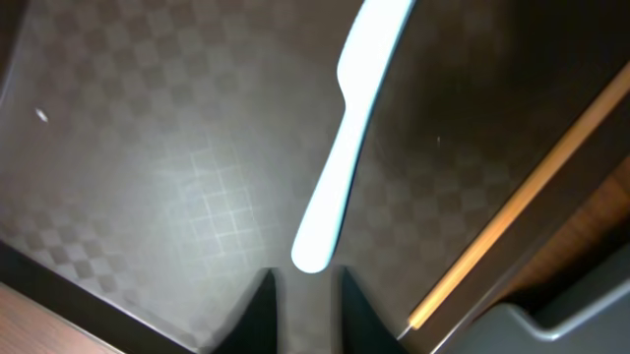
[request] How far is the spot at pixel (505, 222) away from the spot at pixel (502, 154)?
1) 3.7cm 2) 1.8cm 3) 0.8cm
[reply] 1) 3.7cm
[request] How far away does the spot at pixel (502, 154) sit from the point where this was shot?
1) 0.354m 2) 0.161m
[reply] 2) 0.161m
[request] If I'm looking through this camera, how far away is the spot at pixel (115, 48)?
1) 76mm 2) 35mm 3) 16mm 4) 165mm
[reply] 4) 165mm
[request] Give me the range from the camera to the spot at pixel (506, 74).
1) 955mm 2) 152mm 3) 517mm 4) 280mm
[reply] 2) 152mm
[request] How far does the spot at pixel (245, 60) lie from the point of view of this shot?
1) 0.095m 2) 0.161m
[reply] 2) 0.161m
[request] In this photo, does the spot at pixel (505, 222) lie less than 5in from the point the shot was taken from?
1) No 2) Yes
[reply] 1) No
